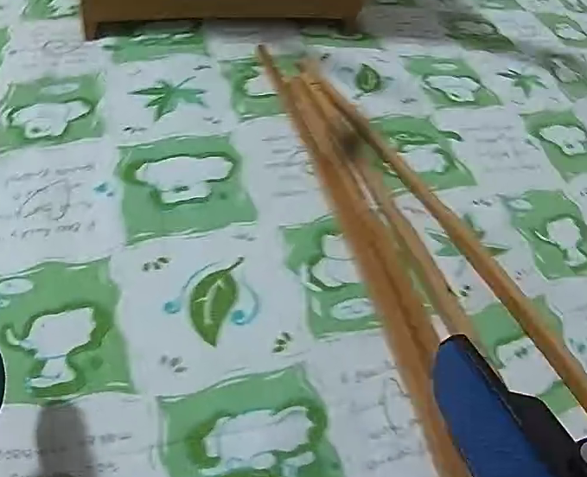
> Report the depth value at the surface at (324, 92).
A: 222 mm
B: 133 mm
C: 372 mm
A: 222 mm
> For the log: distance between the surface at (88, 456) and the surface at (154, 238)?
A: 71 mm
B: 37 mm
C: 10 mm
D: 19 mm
A: 71 mm
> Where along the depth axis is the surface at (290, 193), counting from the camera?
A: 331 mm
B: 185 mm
B: 185 mm
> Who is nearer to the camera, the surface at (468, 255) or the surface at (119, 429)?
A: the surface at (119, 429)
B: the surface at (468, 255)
A: the surface at (119, 429)
